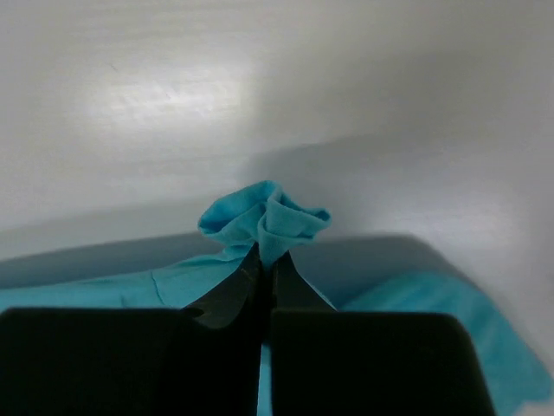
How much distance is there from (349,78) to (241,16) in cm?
5.2

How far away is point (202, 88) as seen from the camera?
15.4 cm

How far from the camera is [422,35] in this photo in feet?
0.46

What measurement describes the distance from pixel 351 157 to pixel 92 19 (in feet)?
0.42

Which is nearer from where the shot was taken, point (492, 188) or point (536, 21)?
point (536, 21)

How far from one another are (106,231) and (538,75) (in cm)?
22.5

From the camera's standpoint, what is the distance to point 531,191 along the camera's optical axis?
0.17m

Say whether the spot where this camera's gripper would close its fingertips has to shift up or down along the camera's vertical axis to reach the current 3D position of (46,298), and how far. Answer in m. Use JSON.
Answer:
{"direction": "down", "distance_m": 0.032}

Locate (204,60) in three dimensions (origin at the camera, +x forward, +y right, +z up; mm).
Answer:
(149, -35, 64)

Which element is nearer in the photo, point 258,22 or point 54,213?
point 258,22

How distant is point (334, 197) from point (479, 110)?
0.252 feet

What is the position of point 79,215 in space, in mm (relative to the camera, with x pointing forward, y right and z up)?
(185, -113, -5)

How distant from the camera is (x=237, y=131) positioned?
0.16 meters

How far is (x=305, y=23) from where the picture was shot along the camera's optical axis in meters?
0.14

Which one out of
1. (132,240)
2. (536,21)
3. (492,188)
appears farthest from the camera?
(132,240)

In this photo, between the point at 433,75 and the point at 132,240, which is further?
the point at 132,240

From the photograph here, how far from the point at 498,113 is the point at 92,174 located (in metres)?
0.20

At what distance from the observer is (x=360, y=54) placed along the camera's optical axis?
0.475 feet

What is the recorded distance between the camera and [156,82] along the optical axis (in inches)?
6.04

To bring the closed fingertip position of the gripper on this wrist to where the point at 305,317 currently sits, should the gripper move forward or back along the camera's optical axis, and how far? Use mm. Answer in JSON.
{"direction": "back", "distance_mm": 116}

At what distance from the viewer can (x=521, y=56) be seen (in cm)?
14.2

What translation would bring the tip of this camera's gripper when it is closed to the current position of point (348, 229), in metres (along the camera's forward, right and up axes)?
(0.032, 0.040, 0.006)

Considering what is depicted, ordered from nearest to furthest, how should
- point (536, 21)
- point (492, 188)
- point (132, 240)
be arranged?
point (536, 21) → point (492, 188) → point (132, 240)

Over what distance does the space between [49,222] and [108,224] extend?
34 mm

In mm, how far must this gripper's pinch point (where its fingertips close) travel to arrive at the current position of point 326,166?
50

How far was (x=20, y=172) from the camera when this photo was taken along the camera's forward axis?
0.576ft

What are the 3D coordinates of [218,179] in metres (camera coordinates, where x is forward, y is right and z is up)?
(0.173, -0.034, 0.013)
